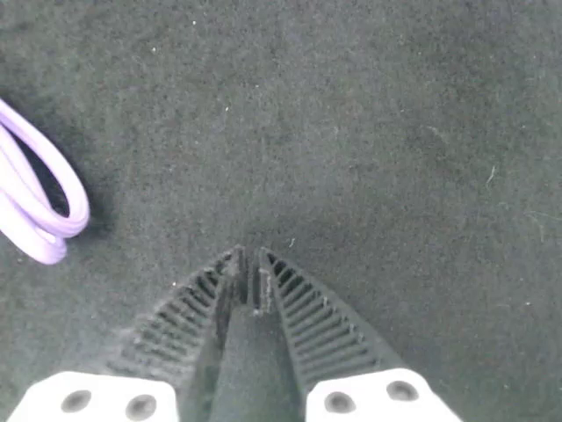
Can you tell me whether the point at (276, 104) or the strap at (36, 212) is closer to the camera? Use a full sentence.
Of the point at (276, 104) and the strap at (36, 212), the lower depth value goes to the strap at (36, 212).

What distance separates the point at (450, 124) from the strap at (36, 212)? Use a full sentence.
The estimated distance from the strap at (36, 212) to the point at (450, 124) is 149 millimeters.

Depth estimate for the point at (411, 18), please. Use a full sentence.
The point at (411, 18) appears at a camera distance of 152 millimeters.

